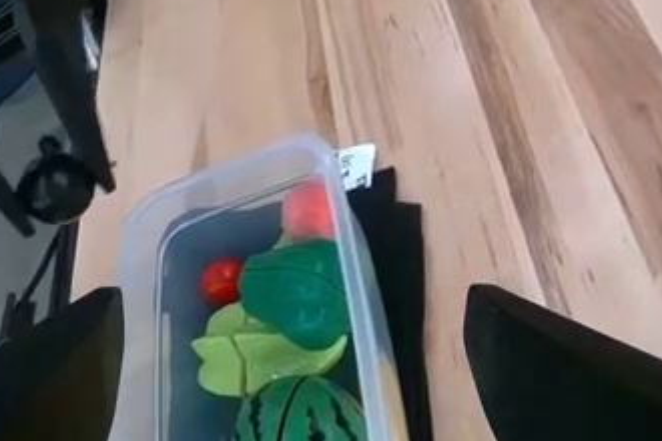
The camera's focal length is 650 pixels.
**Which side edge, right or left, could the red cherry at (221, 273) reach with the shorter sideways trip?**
Left

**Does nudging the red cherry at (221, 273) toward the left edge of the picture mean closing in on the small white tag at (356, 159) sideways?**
No

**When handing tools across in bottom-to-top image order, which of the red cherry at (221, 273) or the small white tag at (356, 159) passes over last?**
The small white tag

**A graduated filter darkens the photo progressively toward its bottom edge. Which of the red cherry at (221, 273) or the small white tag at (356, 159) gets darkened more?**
The red cherry

